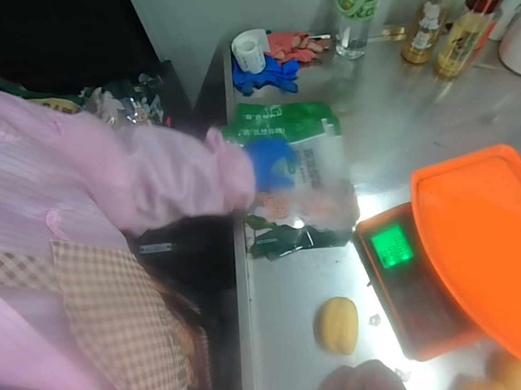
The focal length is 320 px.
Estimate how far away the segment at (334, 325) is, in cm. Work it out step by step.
Edges: (337, 296), (337, 354)
Physical size ≈ 9.4 cm
Size in the image = 354 − 296 = 58 px
Distance = focal length × physical size / size in the image = 320 × 9.4 / 58 = 51.9 cm
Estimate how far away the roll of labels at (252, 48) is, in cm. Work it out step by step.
Edges: (254, 29), (254, 74)
Physical size ≈ 10.9 cm
Size in the image = 74 − 29 = 45 px
Distance = focal length × physical size / size in the image = 320 × 10.9 / 45 = 77.5 cm
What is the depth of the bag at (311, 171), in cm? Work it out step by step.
Edges: (242, 103), (275, 260)
Physical size ≈ 32.5 cm
Size in the image = √((275 − 242)² + (260 − 103)²) = 160 px
Distance = focal length × physical size / size in the image = 320 × 32.5 / 160 = 65.0 cm
